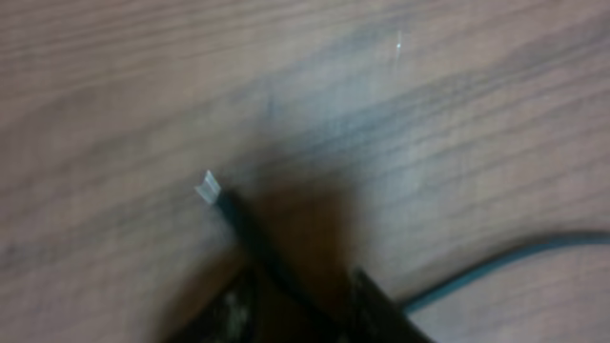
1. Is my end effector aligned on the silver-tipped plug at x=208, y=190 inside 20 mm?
No.
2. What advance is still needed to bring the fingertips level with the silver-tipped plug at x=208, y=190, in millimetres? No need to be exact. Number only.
18
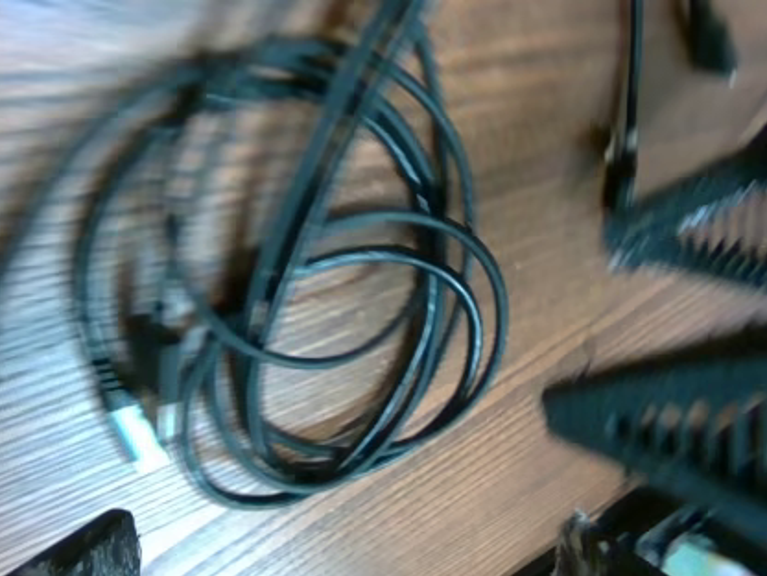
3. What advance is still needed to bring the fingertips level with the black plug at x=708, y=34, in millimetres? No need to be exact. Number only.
167
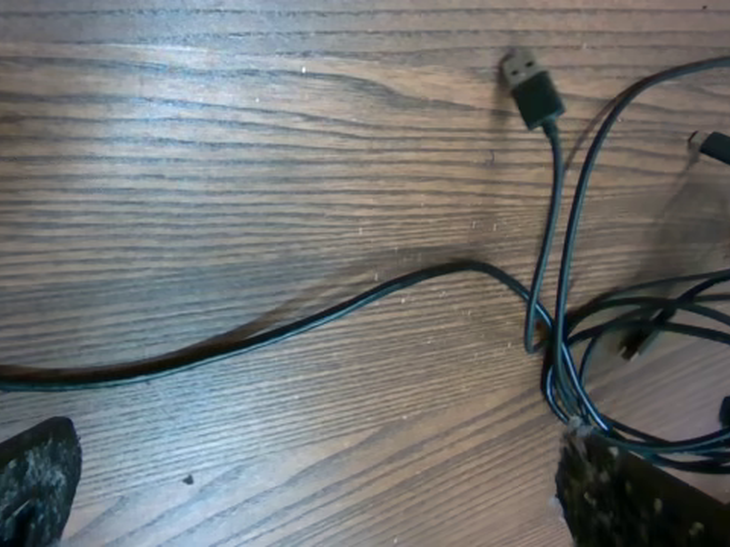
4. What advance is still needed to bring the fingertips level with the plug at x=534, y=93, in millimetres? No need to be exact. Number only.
143
